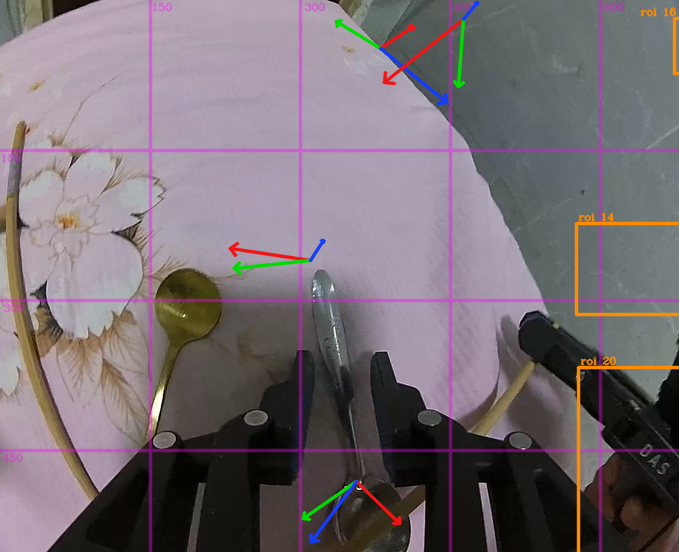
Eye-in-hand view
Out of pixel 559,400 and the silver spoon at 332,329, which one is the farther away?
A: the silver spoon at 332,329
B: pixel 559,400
B
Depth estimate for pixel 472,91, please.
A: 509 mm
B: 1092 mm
A
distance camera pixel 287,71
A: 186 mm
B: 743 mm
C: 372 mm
A
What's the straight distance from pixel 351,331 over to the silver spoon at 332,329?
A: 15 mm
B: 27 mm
A
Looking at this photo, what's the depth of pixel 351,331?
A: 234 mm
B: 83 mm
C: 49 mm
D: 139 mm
D
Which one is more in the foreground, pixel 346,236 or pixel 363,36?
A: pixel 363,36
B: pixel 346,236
B
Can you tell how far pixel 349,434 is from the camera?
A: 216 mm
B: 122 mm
B
